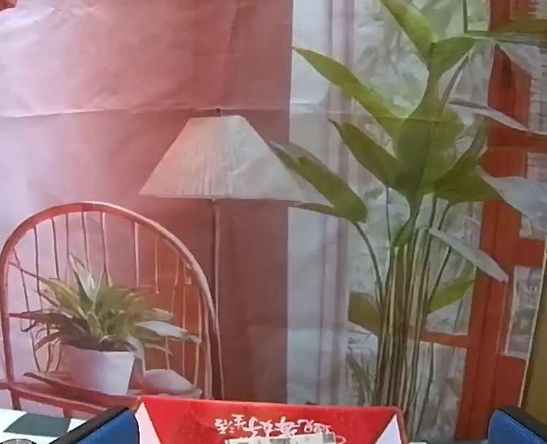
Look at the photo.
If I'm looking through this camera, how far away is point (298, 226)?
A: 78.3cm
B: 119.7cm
A
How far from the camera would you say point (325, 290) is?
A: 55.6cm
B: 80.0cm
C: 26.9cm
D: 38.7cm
B
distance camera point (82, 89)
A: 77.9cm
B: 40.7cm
A
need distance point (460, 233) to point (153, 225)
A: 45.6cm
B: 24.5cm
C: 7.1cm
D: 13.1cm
A
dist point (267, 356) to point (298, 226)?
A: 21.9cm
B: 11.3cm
A
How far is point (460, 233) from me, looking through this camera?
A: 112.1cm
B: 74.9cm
B
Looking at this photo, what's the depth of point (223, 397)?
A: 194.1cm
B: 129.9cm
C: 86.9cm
C
